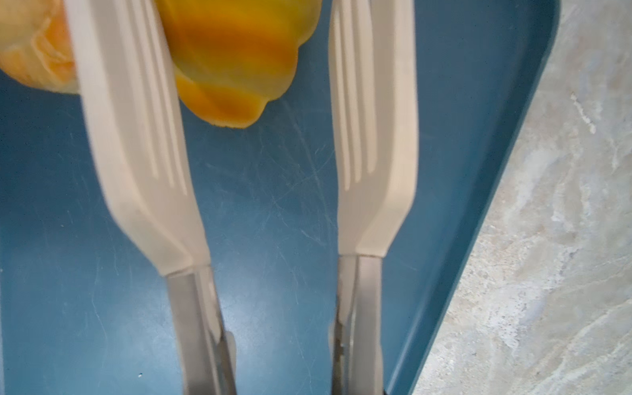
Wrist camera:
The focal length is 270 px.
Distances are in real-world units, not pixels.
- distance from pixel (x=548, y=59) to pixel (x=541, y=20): 1.8 cm.
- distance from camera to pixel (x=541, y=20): 15.5 cm.
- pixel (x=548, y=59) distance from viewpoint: 15.4 cm.
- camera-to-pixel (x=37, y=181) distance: 12.5 cm.
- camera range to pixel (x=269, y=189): 14.6 cm.
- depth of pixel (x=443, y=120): 15.7 cm.
